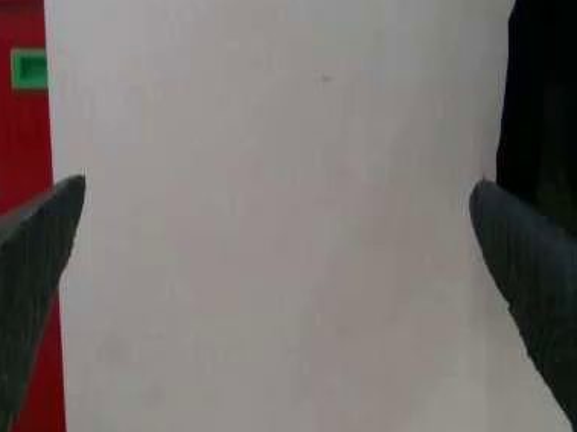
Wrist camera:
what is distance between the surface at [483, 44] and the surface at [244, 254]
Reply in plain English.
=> Around 10.0 inches, point to point.
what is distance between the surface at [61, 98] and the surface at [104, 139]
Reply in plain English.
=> Around 2.1 inches, point to point.
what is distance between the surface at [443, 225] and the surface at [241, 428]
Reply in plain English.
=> Around 9.8 inches, point to point.
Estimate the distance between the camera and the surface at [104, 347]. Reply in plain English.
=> It's 19.8 inches away.
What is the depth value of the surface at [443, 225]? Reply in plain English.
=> 18.3 inches from the camera.
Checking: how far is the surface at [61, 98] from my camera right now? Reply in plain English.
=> Looks like 18.2 inches.
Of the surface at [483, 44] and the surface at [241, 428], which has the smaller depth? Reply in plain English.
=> That would be the surface at [483, 44].
